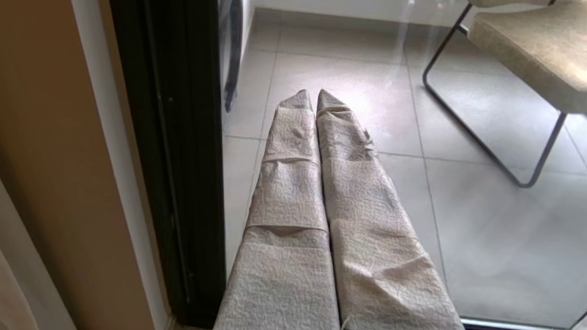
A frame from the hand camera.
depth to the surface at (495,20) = 162 cm
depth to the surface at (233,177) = 155 cm
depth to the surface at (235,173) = 156 cm
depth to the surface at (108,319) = 100 cm
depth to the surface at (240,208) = 146 cm
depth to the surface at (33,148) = 64 cm
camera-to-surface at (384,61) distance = 200 cm
